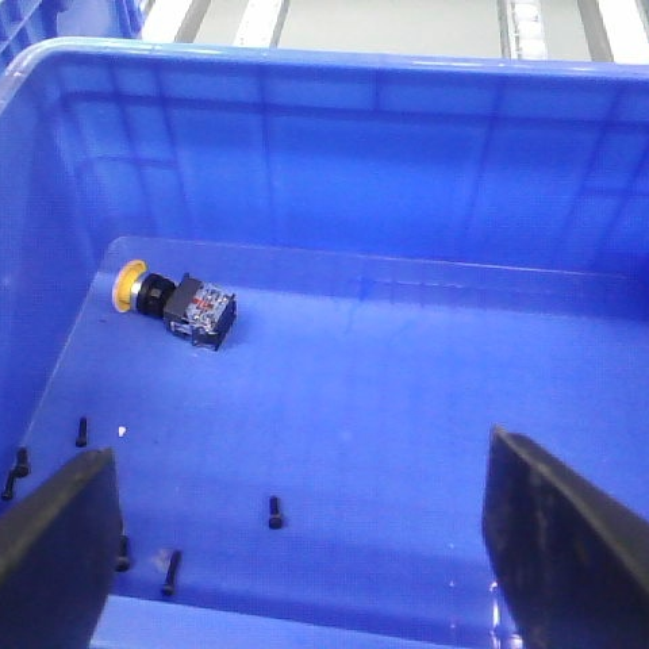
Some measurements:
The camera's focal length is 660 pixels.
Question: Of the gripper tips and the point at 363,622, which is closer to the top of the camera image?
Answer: the gripper tips

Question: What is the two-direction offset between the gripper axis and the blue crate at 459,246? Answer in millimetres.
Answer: 118 right, 56 down

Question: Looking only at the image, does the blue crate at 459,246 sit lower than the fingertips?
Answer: no

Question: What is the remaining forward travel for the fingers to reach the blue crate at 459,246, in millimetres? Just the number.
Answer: 371

